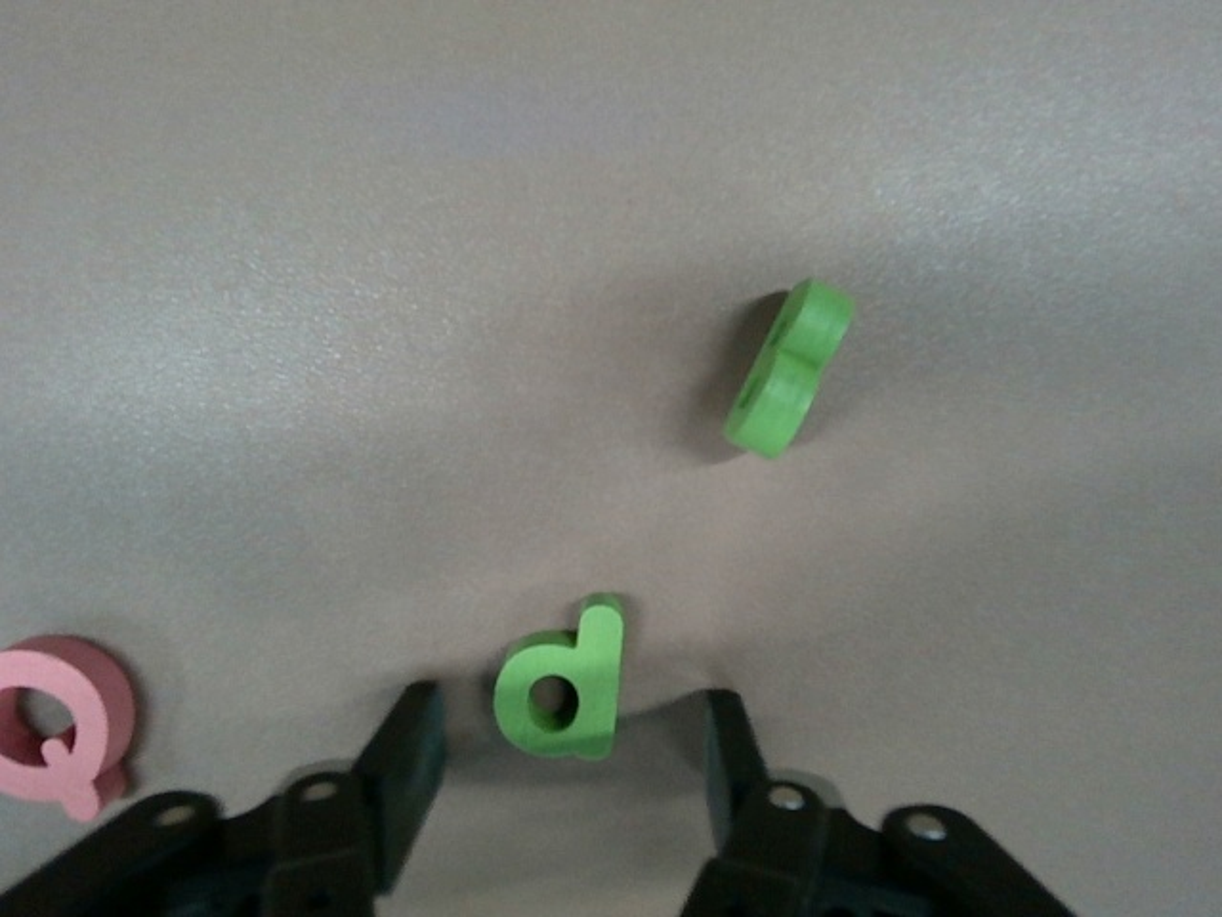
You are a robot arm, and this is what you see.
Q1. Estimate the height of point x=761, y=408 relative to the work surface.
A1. 2.3 cm

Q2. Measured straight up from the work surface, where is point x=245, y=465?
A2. 0.0 cm

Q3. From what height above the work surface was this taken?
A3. 14.3 cm

